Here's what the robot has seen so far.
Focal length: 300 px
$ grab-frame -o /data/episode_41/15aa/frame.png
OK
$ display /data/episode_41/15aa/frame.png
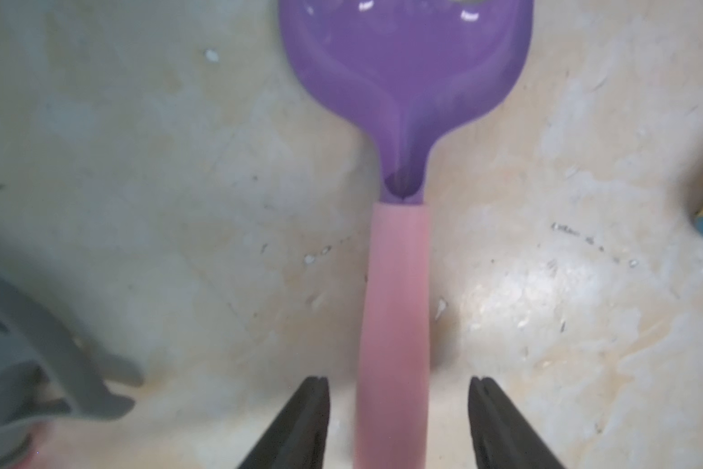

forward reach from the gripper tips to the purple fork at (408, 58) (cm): 3.5
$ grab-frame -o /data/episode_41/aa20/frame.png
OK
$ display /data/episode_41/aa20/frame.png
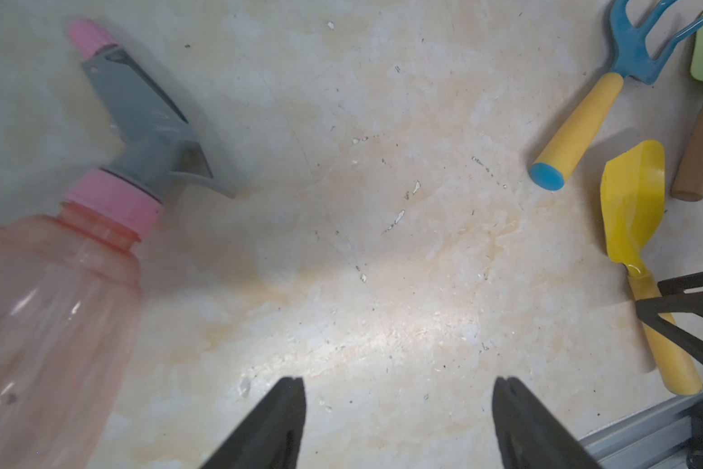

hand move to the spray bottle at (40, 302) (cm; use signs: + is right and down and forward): [-12.5, -1.1, +2.1]
